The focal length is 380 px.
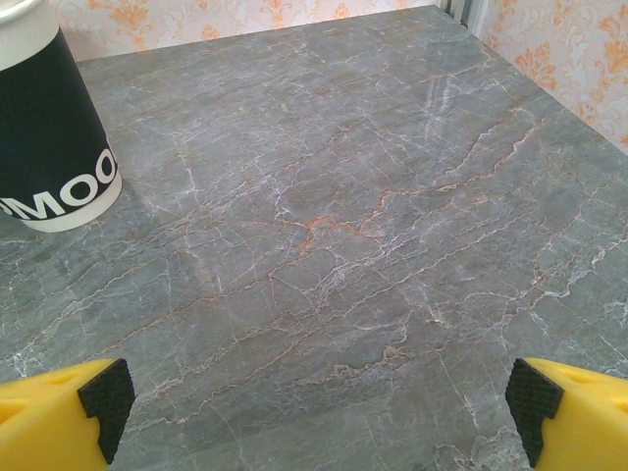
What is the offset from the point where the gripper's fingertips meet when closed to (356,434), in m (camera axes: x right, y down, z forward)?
(0.015, 0.043, 0.054)

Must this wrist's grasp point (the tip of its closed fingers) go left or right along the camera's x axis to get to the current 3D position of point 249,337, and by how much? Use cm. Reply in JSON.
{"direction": "left", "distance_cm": 3.1}

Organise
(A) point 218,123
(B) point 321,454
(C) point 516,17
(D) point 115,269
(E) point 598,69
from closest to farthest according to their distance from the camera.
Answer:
(B) point 321,454 < (D) point 115,269 < (A) point 218,123 < (E) point 598,69 < (C) point 516,17

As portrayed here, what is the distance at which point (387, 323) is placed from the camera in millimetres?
177

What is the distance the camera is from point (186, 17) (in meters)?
0.38

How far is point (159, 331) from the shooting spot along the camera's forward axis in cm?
17.8

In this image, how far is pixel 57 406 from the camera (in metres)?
0.07

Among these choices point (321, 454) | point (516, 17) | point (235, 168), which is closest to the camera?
point (321, 454)

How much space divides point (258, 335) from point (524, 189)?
0.574ft

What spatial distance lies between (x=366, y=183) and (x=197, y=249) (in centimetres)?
10.7

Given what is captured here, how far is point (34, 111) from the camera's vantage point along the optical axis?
168 mm

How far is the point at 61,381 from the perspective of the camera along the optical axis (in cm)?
7.8

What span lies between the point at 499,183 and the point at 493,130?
5.5 cm

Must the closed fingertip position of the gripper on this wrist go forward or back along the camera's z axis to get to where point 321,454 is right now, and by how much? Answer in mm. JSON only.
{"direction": "forward", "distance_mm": 50}

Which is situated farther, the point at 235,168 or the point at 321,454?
the point at 235,168

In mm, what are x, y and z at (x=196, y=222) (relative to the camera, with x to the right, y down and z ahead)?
(-70, -6, 220)

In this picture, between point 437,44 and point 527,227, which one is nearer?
point 527,227

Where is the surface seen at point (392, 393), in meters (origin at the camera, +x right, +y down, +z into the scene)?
(0.030, 0.066, 0.157)

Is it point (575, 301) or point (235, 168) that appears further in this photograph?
point (235, 168)

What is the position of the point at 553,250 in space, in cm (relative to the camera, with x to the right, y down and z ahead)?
(12.3, 1.0, 19.9)

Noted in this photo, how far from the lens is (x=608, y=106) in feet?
1.01

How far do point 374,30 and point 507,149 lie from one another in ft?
0.65

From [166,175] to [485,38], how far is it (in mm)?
382

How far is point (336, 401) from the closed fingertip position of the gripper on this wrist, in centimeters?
7.1

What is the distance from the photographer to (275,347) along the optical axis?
17.1 centimetres

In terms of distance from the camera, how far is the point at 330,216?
0.22m

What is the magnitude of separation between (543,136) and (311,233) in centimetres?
17.6
